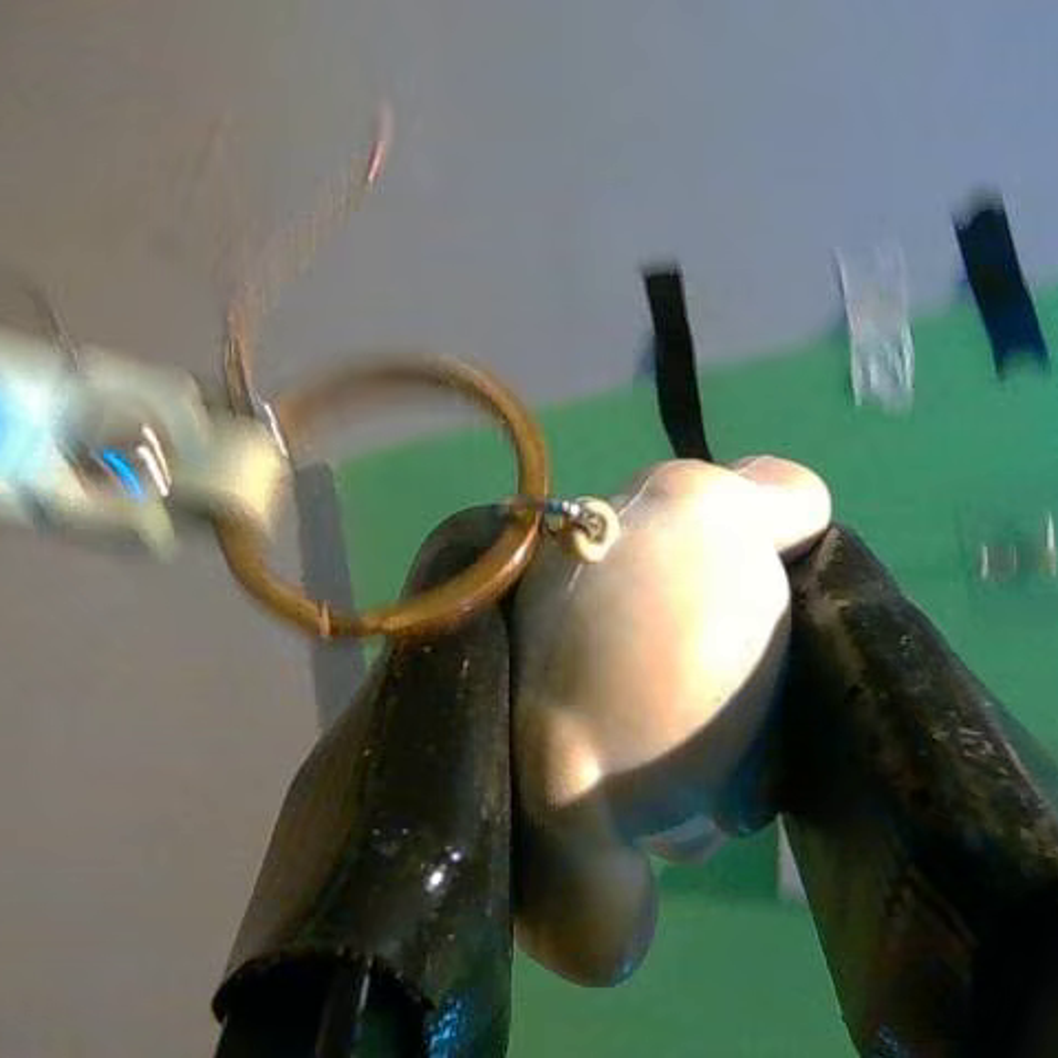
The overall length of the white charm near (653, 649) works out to 4.6 centimeters.
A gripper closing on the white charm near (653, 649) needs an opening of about 2.0 centimeters.
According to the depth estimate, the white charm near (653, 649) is 7.1 centimeters from the camera.
